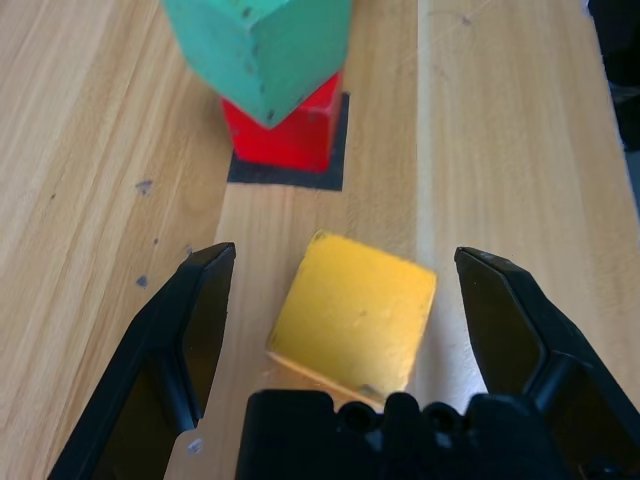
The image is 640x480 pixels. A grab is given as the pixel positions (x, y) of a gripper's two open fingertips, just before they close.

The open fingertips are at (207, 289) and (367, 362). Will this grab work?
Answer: No

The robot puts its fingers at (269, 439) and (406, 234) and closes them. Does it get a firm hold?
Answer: Yes

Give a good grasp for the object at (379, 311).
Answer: [[267, 299], [435, 366]]

